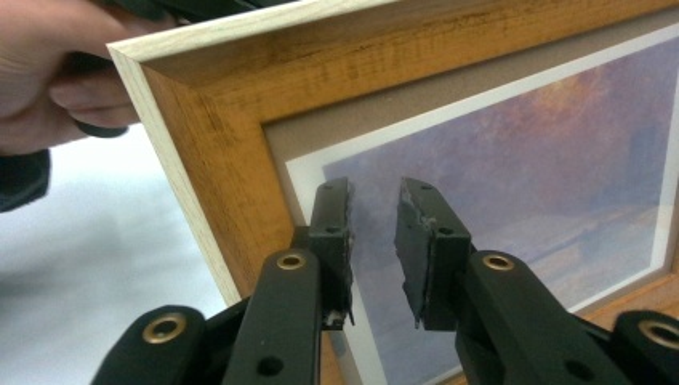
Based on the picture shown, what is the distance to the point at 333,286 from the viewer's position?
0.076 meters

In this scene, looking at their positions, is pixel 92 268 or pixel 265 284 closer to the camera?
pixel 265 284

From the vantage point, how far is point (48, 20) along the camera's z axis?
0.127 metres

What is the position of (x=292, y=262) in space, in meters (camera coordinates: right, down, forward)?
(-0.010, 0.014, 0.072)

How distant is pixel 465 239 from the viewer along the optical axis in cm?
7.3

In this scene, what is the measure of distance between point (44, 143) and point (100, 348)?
136mm

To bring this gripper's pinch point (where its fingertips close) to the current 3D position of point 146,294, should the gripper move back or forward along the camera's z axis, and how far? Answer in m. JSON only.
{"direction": "forward", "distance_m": 0.138}

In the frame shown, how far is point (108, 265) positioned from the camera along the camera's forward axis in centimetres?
27.1

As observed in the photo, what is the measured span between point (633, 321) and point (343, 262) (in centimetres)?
5.0

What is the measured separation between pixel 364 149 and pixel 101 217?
0.988 ft

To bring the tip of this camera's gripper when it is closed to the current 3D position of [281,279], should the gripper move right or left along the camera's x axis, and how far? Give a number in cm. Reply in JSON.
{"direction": "left", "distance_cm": 2.0}

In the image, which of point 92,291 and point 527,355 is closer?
point 527,355

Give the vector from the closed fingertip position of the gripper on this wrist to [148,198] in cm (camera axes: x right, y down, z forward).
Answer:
(-18.5, -0.1, 20.8)

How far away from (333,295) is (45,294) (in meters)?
0.288

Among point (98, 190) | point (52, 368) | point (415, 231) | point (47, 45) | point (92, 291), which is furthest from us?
point (98, 190)

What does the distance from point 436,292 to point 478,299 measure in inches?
0.60

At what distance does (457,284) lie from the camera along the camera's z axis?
74 mm

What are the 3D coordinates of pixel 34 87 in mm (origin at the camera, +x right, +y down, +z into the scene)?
(-129, -44, 147)

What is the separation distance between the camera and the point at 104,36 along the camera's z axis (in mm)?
129

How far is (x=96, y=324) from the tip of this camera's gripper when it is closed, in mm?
231

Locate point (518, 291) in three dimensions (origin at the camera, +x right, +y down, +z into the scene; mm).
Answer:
(31, 17, 60)

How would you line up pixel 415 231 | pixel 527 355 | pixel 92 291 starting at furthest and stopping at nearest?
pixel 92 291 → pixel 415 231 → pixel 527 355

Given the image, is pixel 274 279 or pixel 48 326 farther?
pixel 48 326

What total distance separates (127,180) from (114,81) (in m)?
0.209

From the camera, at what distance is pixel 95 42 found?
0.429ft

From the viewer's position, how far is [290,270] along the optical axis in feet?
0.221

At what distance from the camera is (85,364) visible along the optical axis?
0.219 metres
